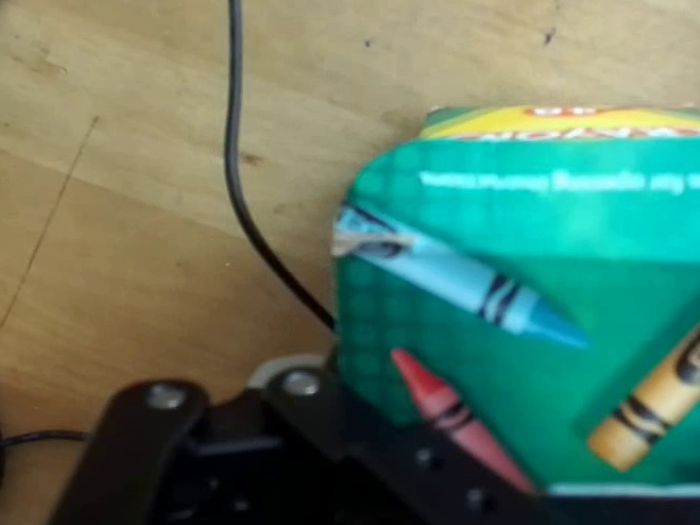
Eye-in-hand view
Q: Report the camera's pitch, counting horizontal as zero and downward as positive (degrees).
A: approx. 68 deg
